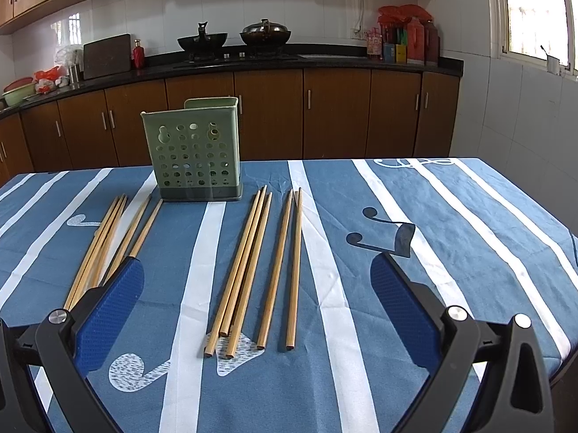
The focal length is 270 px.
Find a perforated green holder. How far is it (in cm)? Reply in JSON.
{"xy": [193, 144], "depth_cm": 37.3}
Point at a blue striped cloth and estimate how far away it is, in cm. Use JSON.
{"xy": [488, 250], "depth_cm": 26.5}
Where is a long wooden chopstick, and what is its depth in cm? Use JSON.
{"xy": [289, 200], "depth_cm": 40.6}
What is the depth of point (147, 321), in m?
0.221
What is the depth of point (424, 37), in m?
1.489
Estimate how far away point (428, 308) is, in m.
0.066
